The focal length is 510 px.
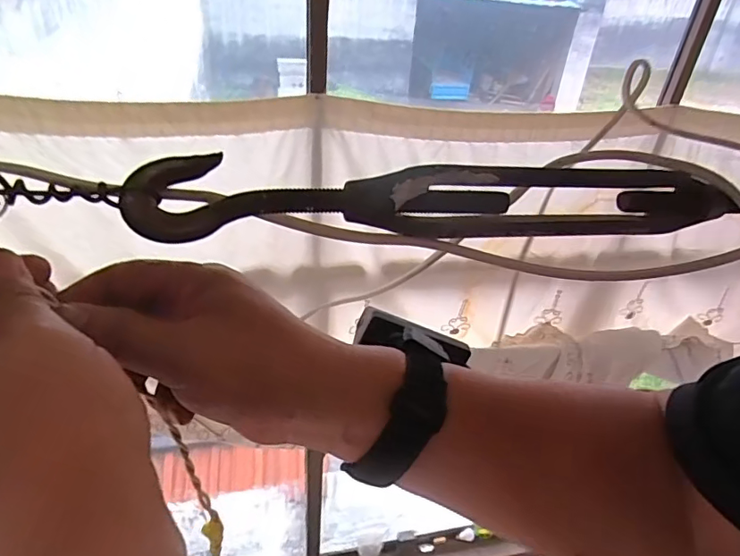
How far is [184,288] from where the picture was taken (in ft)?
0.805

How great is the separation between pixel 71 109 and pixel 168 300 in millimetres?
859

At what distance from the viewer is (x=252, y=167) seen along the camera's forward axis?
1.094 meters

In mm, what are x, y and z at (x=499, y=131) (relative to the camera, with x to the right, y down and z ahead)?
(283, -320, 1090)

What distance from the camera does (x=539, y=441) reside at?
281 mm

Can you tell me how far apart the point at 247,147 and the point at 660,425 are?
3.098 feet

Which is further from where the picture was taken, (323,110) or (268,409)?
(323,110)

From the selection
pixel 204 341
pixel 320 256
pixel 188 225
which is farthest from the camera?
pixel 320 256

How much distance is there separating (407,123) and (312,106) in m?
0.198

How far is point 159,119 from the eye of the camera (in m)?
0.969

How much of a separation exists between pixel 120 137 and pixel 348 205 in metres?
0.908

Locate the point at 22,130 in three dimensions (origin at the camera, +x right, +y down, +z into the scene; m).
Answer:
(-0.601, -0.258, 0.916)

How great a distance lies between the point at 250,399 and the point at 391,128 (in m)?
0.887

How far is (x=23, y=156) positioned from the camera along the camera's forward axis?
1.006 metres

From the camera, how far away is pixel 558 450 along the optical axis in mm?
280

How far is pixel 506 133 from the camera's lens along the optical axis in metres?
1.092

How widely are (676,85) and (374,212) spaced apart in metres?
1.148

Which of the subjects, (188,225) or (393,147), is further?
(393,147)

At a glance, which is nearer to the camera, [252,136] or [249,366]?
[249,366]

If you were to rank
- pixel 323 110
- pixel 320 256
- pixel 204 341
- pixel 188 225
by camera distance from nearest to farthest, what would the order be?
1. pixel 188 225
2. pixel 204 341
3. pixel 323 110
4. pixel 320 256

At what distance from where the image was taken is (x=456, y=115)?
104.7cm

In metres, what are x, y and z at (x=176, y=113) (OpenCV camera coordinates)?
(-0.362, -0.309, 0.970)

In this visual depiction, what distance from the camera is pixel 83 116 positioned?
0.932 meters
